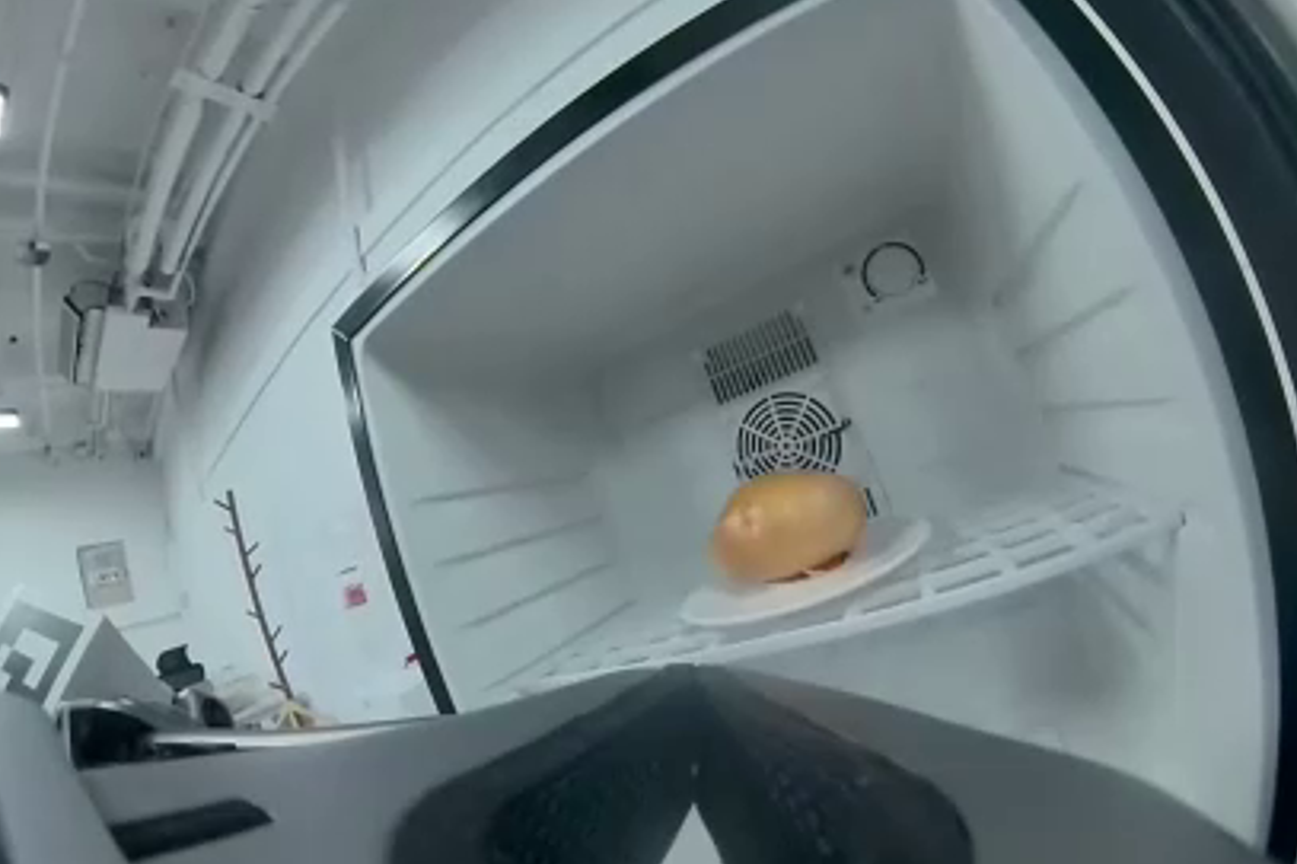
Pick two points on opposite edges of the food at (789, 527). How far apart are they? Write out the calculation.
Physical size: about 7.8 cm
Edge pixels: (718, 527), (862, 527)
Apparent size = 862 - 718 = 144 px
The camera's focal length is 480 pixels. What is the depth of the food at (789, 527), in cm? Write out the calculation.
Distance from the camera = focal length * physical size / apparent size = 480 * 7.8 / 144 = 26.0 cm
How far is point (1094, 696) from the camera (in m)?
0.26
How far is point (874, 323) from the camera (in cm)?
33.7
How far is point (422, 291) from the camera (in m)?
0.24
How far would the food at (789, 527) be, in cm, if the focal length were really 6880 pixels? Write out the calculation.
Distance from the camera = focal length * physical size / apparent size = 6880 * 7.8 / 144 = 372.7 cm
